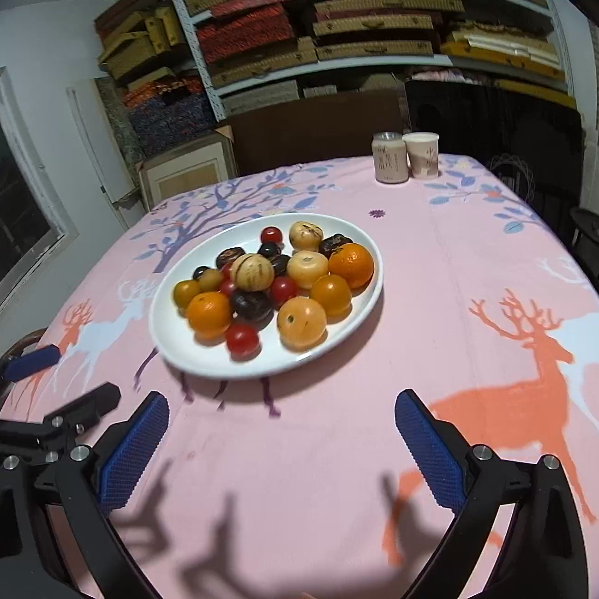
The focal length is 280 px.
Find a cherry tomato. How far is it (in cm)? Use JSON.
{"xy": [241, 337], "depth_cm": 24.2}
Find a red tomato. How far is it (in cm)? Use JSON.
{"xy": [282, 289], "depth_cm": 27.5}
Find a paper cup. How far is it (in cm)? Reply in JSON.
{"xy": [420, 143], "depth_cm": 40.0}
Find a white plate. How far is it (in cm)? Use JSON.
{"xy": [171, 335], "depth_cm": 28.5}
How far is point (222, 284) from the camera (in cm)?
30.1
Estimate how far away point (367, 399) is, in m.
0.21
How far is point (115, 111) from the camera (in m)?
1.17
